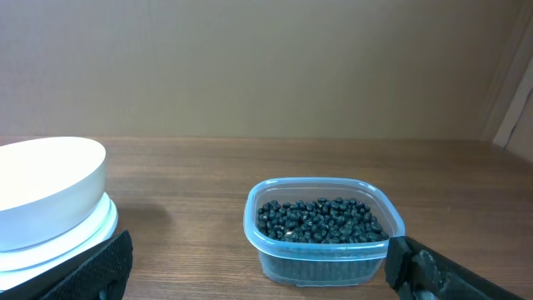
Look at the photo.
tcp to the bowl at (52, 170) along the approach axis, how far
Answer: 252 millimetres.
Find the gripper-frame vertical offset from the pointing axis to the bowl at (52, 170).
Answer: 109 millimetres down.
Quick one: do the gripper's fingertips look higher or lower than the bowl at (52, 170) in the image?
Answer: Lower.
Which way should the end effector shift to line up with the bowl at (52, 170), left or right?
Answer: Left.
